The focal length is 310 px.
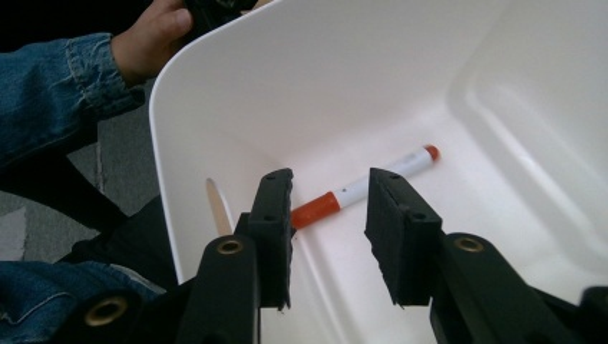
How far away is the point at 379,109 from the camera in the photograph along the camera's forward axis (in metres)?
0.251

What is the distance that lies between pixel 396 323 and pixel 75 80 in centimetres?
34.6

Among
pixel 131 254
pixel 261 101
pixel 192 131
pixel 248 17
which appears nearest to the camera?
pixel 248 17

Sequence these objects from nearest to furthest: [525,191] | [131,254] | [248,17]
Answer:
[248,17], [525,191], [131,254]

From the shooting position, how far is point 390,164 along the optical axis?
0.248m

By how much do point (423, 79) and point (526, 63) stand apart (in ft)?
0.227

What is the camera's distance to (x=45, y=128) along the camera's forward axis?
0.301 metres

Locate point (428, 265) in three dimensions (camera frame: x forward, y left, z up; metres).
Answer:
(0.072, -0.029, -0.022)

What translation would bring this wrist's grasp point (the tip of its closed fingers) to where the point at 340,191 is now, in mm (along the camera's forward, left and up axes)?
(134, -20, -9)

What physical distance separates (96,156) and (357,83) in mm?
1179

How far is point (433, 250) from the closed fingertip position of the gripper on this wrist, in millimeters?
48

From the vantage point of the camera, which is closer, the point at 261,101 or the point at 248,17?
the point at 248,17

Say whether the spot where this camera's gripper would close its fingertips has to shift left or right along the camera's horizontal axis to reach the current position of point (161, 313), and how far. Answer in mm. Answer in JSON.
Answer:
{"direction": "left", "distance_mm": 36}

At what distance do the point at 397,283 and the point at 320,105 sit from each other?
6.60 inches

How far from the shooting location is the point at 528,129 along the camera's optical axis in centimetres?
23.3

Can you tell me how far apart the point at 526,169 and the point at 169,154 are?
0.239m

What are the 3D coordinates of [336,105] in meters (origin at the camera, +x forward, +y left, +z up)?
(0.231, -0.024, 0.049)

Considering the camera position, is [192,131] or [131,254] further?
[131,254]

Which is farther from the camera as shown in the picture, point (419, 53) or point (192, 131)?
point (419, 53)

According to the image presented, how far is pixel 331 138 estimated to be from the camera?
0.255 metres

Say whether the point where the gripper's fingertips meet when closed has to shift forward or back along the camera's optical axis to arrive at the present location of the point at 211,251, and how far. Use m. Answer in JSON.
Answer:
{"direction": "back", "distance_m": 0.046}

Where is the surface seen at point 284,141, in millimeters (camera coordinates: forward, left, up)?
(238, 14, 23)

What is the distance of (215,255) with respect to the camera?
65 millimetres

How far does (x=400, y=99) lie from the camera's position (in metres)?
0.252

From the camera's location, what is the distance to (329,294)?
22.5 cm

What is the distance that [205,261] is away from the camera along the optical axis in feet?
0.208

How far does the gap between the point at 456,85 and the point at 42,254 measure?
4.198 feet
